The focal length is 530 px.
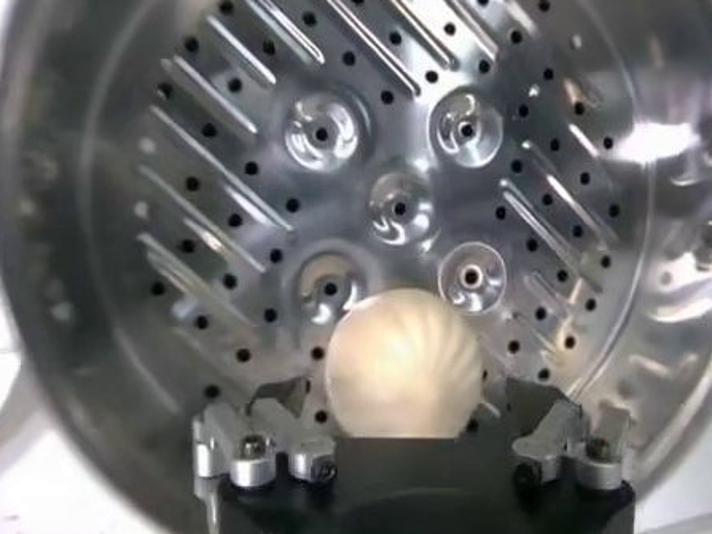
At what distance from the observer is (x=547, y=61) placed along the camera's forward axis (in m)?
0.263

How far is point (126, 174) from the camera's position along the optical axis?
0.222m

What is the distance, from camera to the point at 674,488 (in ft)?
1.542

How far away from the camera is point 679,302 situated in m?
0.248

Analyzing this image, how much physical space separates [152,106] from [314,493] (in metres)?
0.170

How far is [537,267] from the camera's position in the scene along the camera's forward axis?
0.909ft

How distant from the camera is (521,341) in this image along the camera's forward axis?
281mm

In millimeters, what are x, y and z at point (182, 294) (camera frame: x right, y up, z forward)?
(-77, -12, 241)

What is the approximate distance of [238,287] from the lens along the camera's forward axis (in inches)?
9.77

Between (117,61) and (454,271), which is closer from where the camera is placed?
(117,61)

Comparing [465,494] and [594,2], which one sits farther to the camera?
[594,2]

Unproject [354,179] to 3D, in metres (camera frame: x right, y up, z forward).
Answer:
(0.000, 0.042, 0.256)

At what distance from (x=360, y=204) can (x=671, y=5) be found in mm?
167

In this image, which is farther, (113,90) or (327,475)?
(113,90)

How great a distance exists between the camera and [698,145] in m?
0.246

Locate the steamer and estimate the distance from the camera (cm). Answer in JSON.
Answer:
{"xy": [394, 211], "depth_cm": 26.2}

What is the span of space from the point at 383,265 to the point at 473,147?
2.94 inches

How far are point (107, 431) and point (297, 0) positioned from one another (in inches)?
7.52
